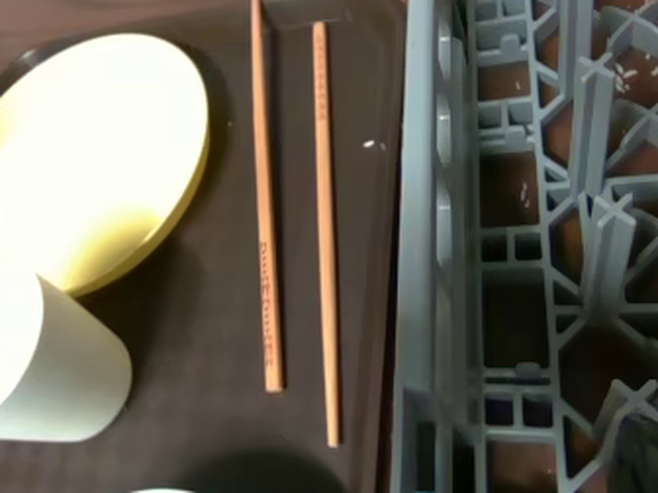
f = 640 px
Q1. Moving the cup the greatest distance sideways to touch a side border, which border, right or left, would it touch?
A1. Right.

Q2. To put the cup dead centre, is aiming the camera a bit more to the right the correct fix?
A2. No.

